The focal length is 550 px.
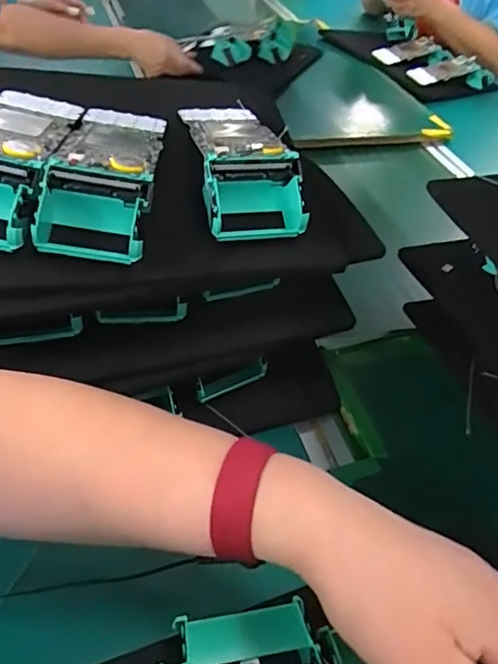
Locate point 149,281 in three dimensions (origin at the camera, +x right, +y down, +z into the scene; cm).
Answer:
(-6.9, -3.5, 37.4)

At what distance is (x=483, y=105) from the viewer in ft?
3.810

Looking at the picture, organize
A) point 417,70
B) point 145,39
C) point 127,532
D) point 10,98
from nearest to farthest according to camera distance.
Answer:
point 127,532
point 10,98
point 145,39
point 417,70

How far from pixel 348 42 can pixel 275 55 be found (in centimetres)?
28.9

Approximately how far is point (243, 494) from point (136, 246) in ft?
0.593

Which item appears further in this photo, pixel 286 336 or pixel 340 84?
pixel 340 84

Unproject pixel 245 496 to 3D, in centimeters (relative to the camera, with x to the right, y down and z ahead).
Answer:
(-0.2, 7.4, 25.0)

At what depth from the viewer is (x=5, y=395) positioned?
28.0cm

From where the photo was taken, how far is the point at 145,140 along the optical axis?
0.422 meters

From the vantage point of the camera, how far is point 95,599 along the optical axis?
0.391m

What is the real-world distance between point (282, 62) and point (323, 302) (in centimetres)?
79.9

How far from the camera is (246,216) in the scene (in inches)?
16.26

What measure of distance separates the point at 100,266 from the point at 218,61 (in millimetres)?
770

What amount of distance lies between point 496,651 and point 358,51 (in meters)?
1.259

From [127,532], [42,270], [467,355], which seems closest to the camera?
[127,532]

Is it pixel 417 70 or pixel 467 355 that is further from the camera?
pixel 417 70

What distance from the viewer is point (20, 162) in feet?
1.140

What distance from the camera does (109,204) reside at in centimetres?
37.2

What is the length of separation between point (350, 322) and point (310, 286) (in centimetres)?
4.8

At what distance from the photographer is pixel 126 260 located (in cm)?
35.9

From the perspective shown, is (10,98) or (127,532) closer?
(127,532)

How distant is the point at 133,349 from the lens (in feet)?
1.386

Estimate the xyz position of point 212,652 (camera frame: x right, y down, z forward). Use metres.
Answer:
(-0.020, 0.174, 0.305)
